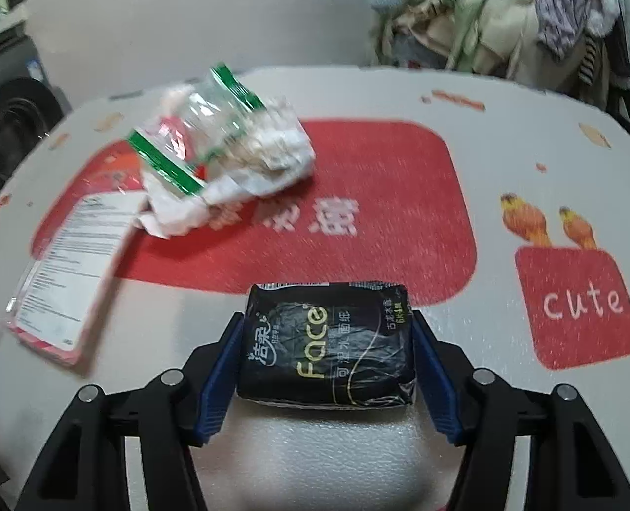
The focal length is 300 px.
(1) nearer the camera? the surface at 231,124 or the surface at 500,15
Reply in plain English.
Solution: The surface at 231,124 sits closer.
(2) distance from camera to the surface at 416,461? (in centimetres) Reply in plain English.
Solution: Maybe 9.6 centimetres.
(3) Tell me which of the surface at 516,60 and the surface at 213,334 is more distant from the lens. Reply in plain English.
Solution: The surface at 516,60 is further away.
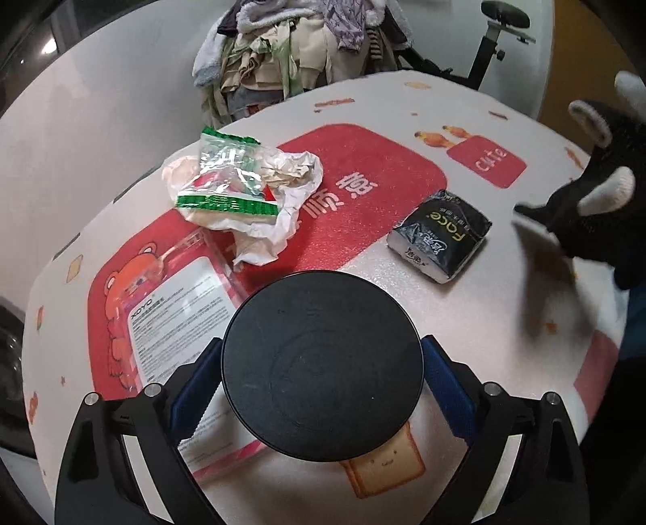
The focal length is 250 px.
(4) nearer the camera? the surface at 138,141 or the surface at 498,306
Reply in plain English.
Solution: The surface at 498,306 sits closer.
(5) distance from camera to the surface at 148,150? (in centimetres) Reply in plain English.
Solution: Maybe 71.8 centimetres.
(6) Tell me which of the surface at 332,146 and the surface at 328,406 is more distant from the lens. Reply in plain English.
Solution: The surface at 332,146 is further away.
